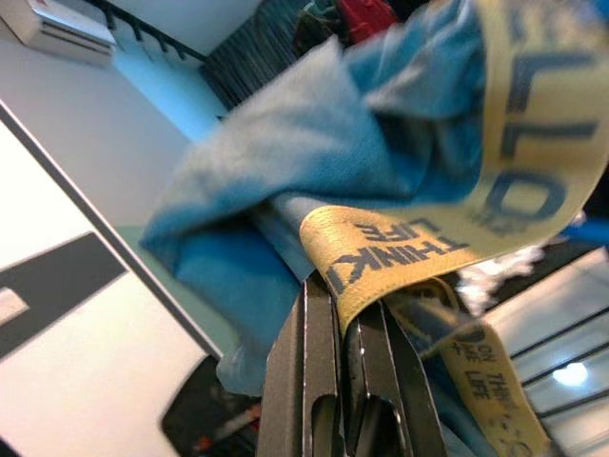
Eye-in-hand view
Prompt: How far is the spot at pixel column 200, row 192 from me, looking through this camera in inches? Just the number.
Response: 4.9

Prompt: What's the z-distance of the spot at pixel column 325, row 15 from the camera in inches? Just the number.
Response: 35.9

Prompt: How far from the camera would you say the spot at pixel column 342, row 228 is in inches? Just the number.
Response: 3.8

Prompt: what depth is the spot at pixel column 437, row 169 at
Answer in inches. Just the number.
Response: 5.0

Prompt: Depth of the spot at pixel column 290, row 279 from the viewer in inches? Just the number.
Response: 5.0

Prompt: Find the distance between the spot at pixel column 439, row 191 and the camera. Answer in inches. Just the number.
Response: 4.9

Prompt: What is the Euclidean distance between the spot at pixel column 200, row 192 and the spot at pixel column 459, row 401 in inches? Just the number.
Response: 4.1

